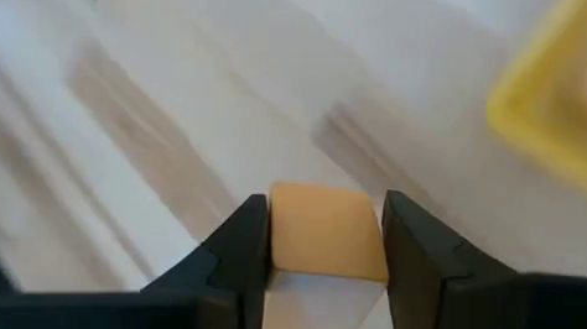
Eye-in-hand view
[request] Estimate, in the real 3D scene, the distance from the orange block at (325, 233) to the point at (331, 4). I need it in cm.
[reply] 13.1 centimetres
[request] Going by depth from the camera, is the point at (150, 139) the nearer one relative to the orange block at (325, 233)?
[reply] No
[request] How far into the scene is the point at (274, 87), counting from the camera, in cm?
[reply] 20.2 centimetres
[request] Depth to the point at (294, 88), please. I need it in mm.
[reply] 198 millimetres
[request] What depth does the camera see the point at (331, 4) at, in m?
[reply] 0.187 metres
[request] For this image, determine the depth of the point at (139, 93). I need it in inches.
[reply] 9.2 inches
